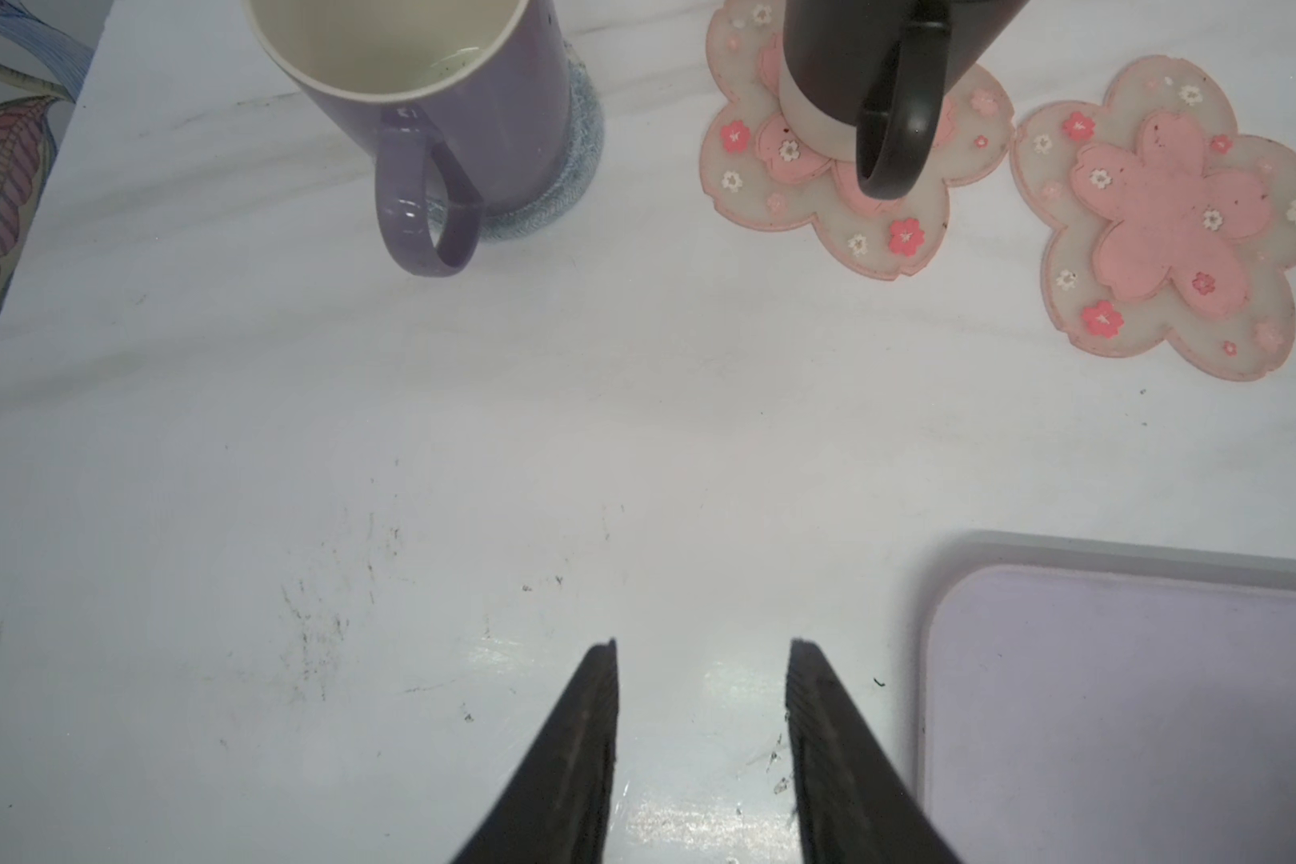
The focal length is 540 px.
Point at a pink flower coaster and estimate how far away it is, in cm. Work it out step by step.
Location: (1185, 209)
Opposite edges: (1139, 353), (1193, 65)
Size in pixels = sqrt((1193 - 1139)^2 + (353 - 65)^2) = 293 px
Physical size ≈ 14.5 cm
Distance from the camera = focal length * physical size / size in pixels = 540 * 14.5 / 293 = 26.7 cm
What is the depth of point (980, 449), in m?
0.235
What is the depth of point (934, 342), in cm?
24.2
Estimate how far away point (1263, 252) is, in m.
0.254
